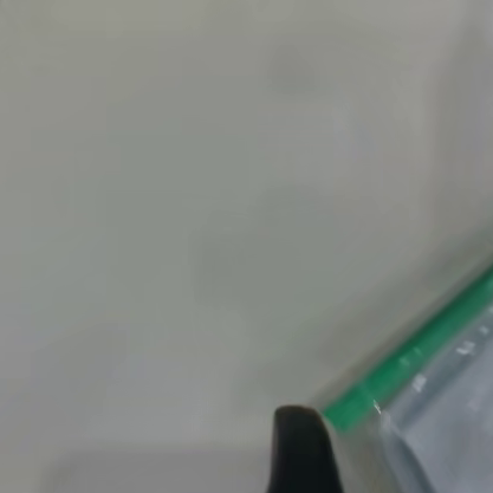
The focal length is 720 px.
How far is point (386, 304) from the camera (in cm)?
30.5
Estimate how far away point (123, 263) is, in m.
0.309
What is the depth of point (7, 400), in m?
0.293
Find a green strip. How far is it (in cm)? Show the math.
Pixel: (386, 378)
Endpoints: (442, 309), (461, 330)
Size in pixels = √((461 - 442)² + (330 - 309)²) = 28 px
Actual size ≈ 1.1 cm
Distance = focal length · actual size / size in pixels = 720 · 1.1 / 28 = 28.3 cm
